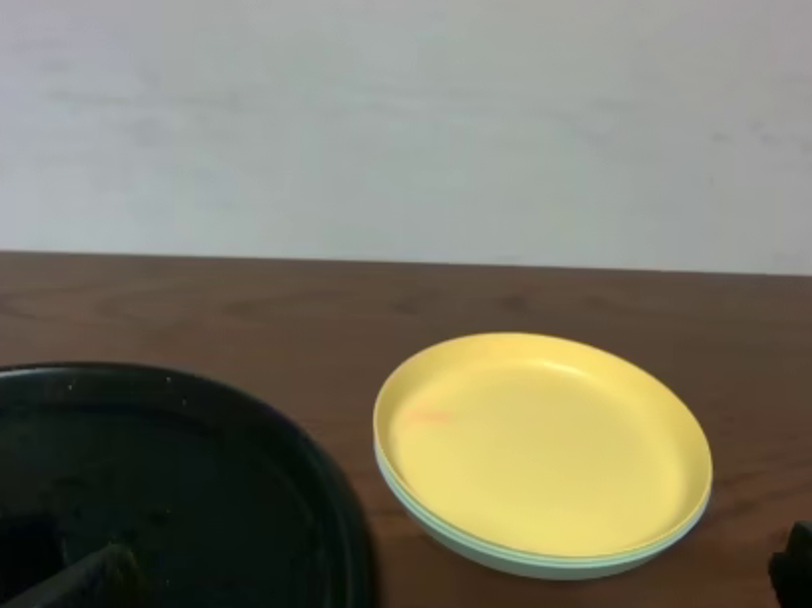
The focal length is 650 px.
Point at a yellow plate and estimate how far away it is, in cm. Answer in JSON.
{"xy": [542, 444], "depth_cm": 37.7}
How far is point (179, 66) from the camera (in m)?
0.521
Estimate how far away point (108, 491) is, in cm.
33.2
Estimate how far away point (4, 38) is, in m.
0.505
